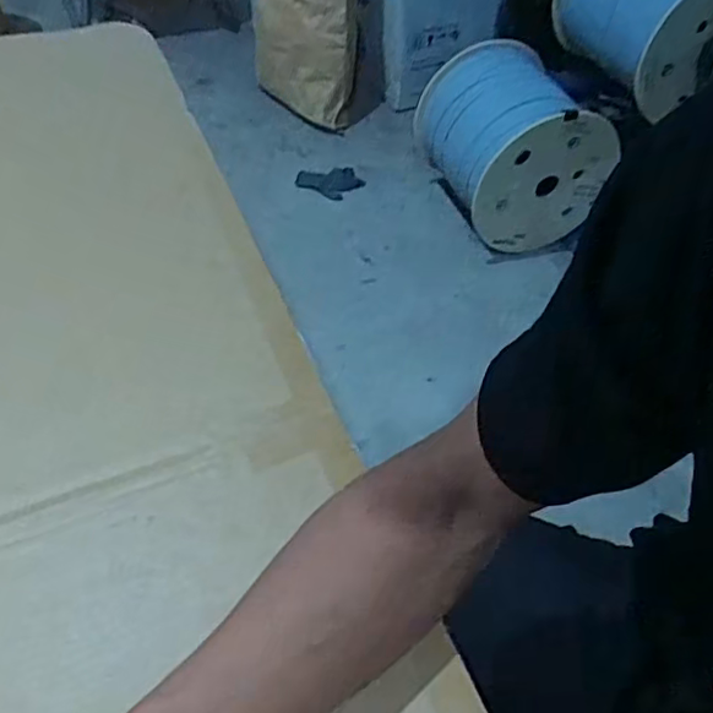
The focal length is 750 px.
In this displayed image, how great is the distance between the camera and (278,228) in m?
1.743

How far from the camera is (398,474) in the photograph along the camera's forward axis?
406 mm

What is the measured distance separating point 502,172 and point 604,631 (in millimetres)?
1187

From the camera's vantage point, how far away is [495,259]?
1.684 metres

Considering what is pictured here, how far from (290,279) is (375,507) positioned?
4.239 ft

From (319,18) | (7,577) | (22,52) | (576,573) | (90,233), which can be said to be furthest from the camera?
(319,18)

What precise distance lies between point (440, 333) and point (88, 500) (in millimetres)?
1167

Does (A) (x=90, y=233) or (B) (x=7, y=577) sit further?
(A) (x=90, y=233)

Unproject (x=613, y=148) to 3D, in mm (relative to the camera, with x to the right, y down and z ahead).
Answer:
(553, -447, 1619)

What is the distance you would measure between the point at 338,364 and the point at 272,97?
888 mm

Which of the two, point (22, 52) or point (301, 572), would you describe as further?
point (22, 52)

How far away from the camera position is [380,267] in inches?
66.73

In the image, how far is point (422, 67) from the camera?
81.37 inches

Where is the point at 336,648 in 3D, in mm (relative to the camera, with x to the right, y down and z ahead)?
(-10, 143, 369)

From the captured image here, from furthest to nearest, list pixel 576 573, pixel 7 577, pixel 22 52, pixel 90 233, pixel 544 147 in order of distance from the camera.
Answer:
pixel 544 147 → pixel 22 52 → pixel 90 233 → pixel 576 573 → pixel 7 577

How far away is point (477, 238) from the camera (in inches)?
67.21

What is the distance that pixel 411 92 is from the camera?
6.778 feet

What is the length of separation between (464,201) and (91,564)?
1.409m

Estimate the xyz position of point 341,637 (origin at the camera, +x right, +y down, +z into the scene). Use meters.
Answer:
(-0.008, 0.138, 0.370)

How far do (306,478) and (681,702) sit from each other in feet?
0.989

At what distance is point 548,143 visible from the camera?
60.64 inches

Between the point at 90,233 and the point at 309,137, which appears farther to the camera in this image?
the point at 309,137

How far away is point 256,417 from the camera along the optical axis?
523 millimetres
